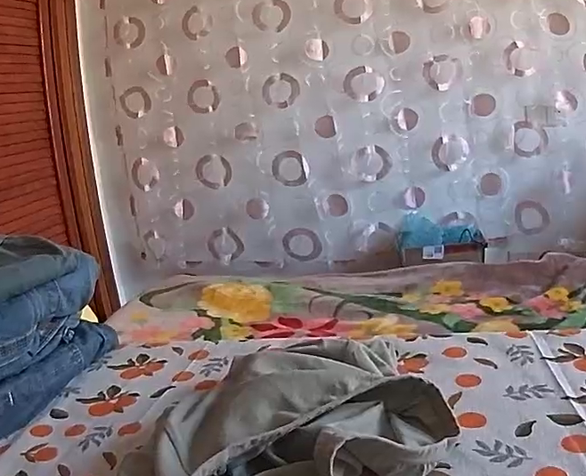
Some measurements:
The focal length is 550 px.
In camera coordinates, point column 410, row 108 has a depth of 82.9 in.
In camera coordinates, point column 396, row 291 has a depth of 54.5 in.
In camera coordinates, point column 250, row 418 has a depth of 12.5 in.
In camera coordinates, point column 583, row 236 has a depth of 79.5 in.
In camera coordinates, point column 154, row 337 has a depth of 47.4 in.
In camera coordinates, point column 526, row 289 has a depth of 50.9 in.
